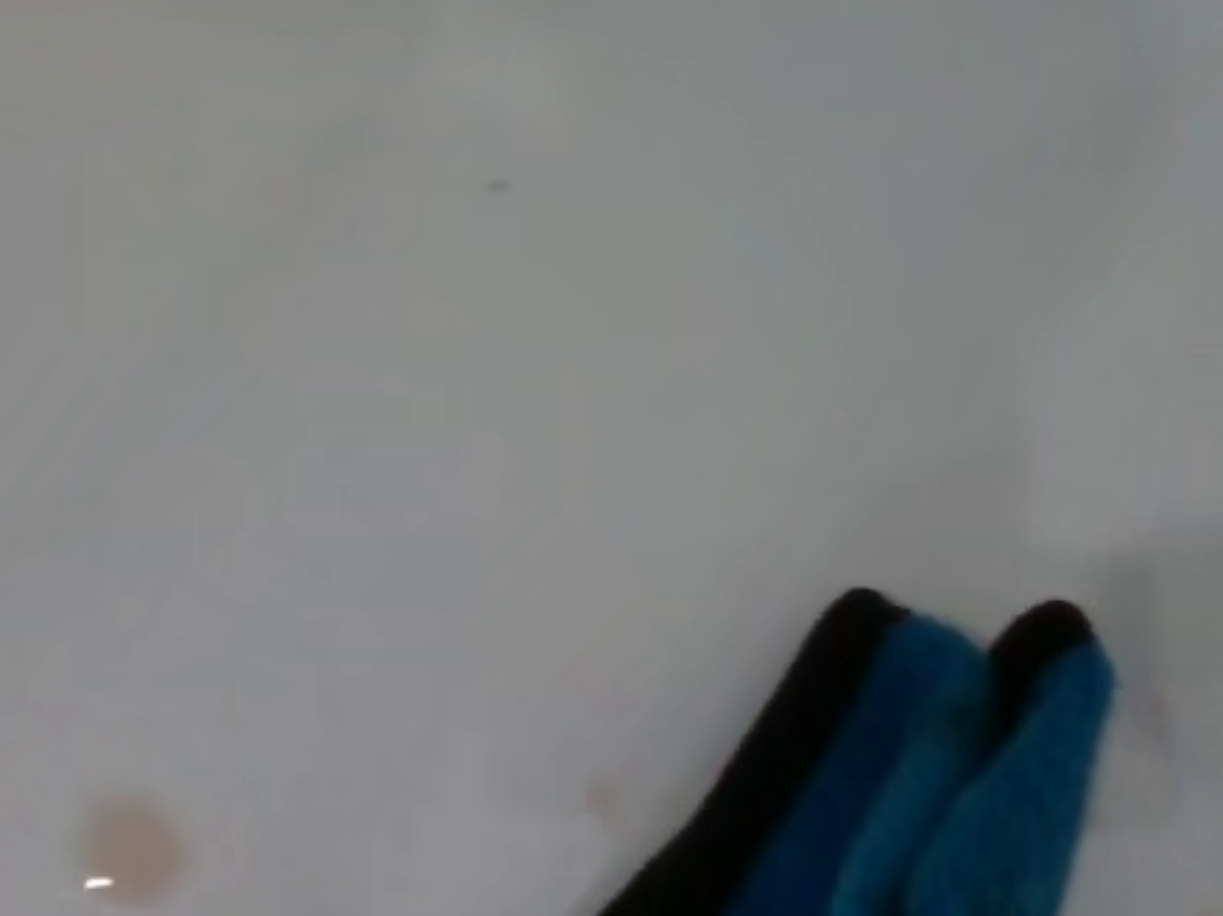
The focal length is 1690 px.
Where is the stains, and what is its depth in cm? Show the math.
Position in the image: (132, 847)
Opposite edges: (82, 851), (185, 851)
Apparent span = 185 − 82 = 103 px
Actual span ≈ 1.4 cm
Distance from the camera = focal length × actual span ÷ apparent span = 1690 × 1.4 ÷ 103 = 23.0 cm
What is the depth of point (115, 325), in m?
0.251
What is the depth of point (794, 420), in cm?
24.1
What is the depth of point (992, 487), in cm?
23.7
